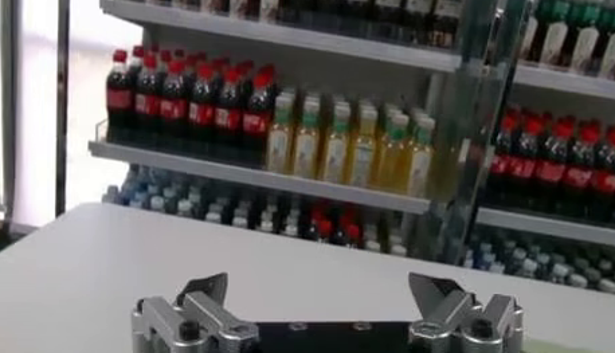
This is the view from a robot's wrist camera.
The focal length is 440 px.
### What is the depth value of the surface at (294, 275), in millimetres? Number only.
515

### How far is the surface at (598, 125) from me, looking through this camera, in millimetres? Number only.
1284

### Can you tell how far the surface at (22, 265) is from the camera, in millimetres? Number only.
439

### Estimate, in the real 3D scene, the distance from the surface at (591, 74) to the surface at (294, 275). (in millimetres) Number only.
999

